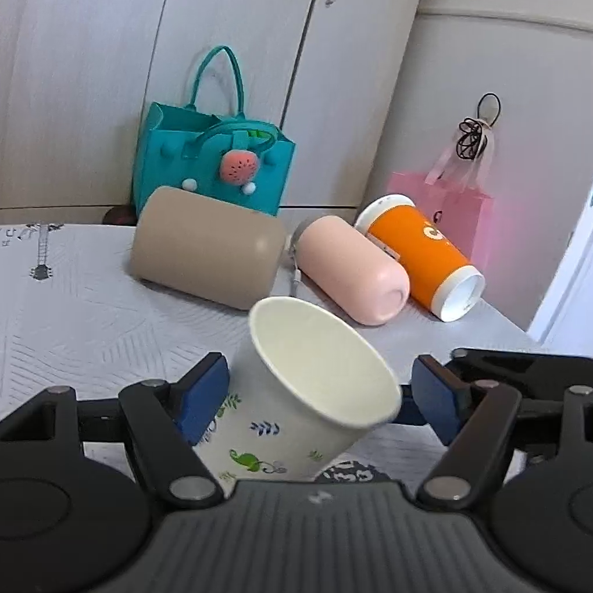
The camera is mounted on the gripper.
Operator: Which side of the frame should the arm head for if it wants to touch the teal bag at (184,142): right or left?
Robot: left
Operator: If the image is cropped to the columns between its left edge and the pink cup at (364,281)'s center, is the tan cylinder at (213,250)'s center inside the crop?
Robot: yes
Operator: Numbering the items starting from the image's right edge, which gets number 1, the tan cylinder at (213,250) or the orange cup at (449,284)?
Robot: the orange cup
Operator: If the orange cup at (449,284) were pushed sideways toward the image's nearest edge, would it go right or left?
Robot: right
